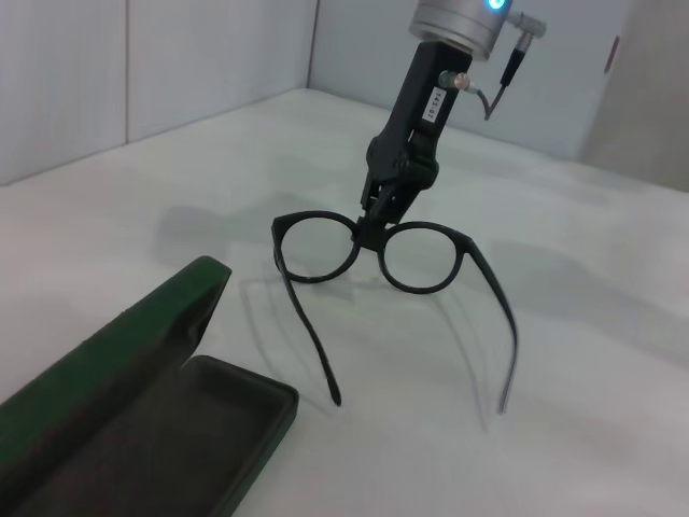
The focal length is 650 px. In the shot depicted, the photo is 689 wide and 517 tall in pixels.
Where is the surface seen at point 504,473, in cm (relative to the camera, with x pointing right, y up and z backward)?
(8.6, -11.0, -34.2)

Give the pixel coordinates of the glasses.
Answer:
(420, 260)

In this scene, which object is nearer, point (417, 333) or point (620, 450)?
point (620, 450)

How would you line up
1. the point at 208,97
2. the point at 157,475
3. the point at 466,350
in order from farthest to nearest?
the point at 208,97 > the point at 466,350 > the point at 157,475

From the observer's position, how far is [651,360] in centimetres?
46.2

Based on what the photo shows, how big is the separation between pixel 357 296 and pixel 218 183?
8.18 inches

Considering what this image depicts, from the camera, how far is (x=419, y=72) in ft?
1.35

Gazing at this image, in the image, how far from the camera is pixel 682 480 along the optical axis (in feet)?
1.18

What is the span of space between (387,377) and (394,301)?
91 mm

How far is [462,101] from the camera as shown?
2.892ft

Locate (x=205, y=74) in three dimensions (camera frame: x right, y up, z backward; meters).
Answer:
(-0.145, 0.205, -0.721)

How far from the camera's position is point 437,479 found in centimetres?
33.1

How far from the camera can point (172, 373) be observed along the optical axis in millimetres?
343

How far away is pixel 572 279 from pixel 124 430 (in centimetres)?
38.5

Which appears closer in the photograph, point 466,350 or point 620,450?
point 620,450

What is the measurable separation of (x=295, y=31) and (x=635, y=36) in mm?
423

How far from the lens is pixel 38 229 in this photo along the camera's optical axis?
481mm

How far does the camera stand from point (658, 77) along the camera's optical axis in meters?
0.81
